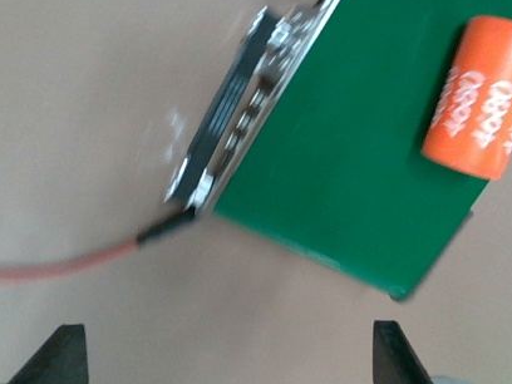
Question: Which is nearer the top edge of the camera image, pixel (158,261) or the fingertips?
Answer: pixel (158,261)

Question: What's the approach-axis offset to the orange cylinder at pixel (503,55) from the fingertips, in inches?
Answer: approximately 4.0 inches

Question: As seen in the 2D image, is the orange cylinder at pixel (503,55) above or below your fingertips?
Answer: above

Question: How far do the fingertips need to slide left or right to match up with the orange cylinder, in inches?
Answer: 5.4 inches to the right

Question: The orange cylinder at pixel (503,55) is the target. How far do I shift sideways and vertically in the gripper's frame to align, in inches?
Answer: 5.4 inches to the right / 4.1 inches up

